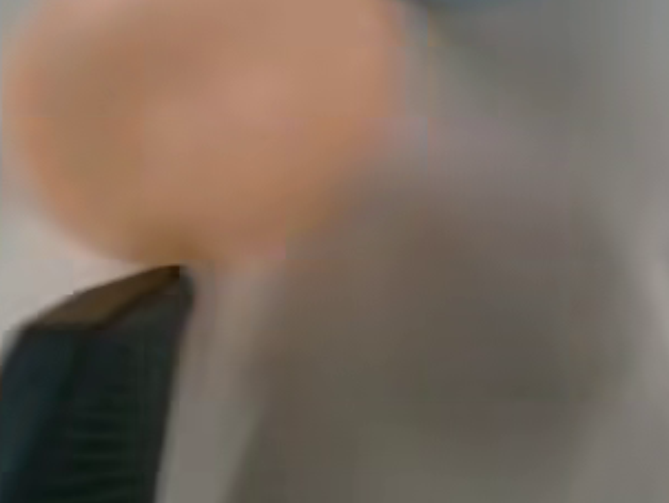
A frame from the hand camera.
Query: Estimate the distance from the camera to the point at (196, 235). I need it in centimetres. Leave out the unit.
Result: 11
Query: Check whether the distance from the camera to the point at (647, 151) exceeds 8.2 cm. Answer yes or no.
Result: Yes.
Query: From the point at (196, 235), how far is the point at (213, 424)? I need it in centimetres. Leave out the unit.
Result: 2
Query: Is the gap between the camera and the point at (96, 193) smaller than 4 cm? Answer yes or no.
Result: No.
